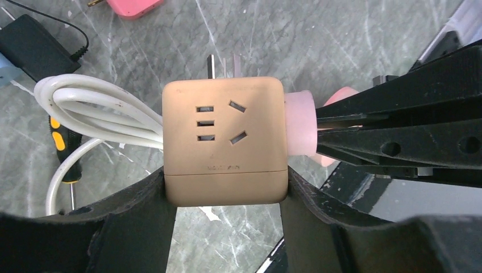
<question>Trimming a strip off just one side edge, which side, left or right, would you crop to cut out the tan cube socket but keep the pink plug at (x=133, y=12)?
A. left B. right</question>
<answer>B.</answer>
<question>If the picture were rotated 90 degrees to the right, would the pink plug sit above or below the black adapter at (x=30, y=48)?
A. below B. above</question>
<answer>A.</answer>
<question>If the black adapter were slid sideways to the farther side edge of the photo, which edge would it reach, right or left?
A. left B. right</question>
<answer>B.</answer>
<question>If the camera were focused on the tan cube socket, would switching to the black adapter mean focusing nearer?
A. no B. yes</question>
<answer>A.</answer>
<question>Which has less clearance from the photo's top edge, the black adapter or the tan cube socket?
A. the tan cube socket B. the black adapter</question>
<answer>B.</answer>
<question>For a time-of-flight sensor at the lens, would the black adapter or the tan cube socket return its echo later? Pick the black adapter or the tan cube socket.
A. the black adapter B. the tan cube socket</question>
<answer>A.</answer>
